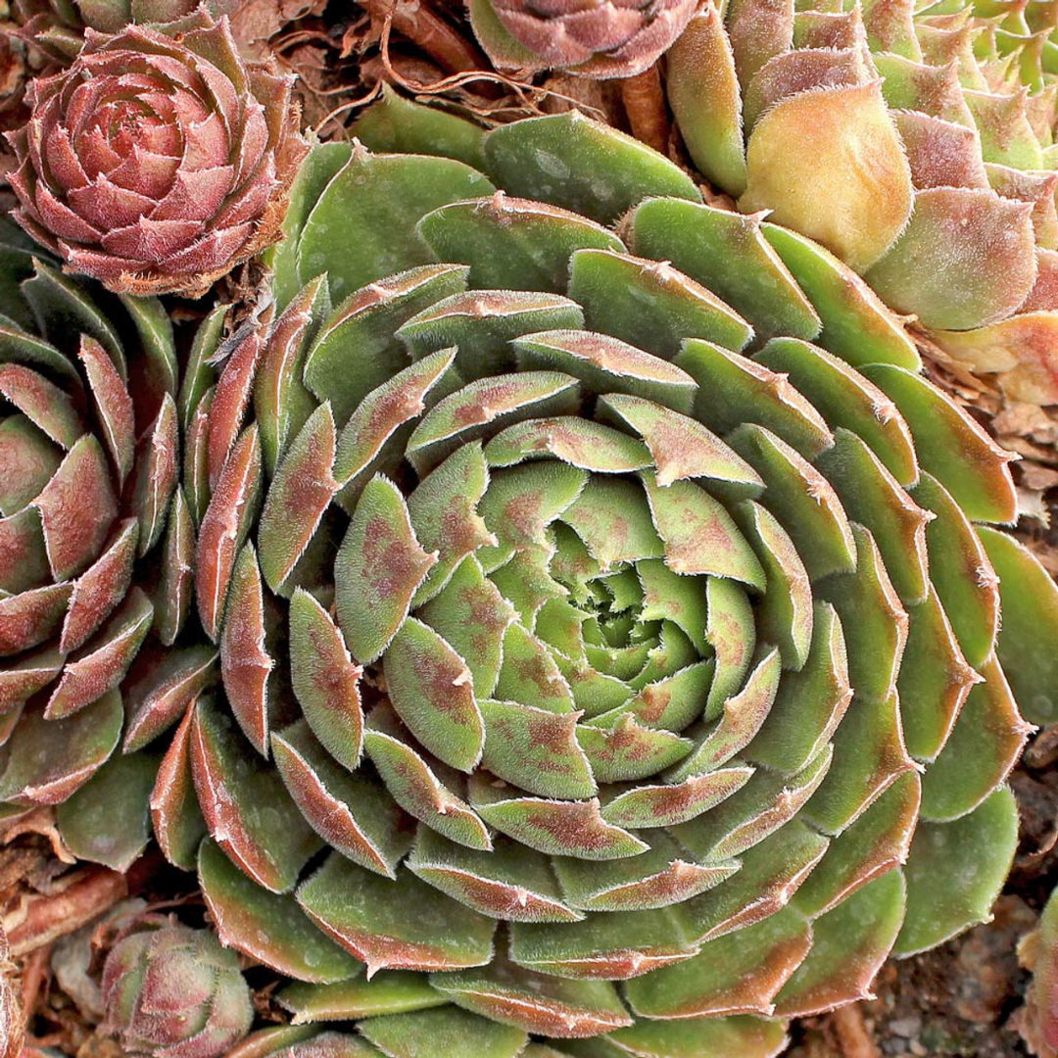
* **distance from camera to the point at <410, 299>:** 8.5 inches
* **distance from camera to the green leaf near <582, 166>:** 8.6 inches
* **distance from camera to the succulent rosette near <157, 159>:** 8.0 inches
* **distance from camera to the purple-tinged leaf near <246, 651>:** 7.9 inches
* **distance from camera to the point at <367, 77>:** 9.3 inches
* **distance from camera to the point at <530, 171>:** 8.7 inches
